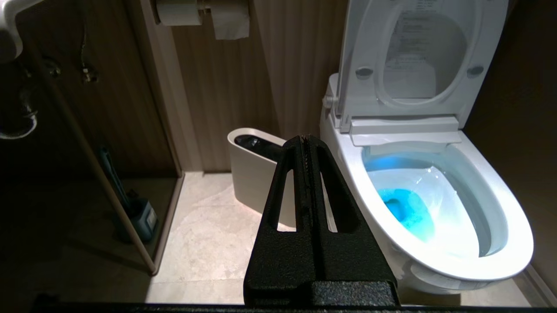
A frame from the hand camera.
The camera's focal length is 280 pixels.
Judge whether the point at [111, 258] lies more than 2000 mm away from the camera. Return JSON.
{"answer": false}
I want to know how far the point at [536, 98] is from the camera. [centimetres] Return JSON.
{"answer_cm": 84.3}
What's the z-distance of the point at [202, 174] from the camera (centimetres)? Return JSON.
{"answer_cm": 129.9}
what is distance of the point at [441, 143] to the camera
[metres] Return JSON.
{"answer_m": 0.799}
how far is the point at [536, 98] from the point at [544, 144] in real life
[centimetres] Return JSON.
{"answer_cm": 14.2}
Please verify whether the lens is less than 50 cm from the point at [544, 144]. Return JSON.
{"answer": false}
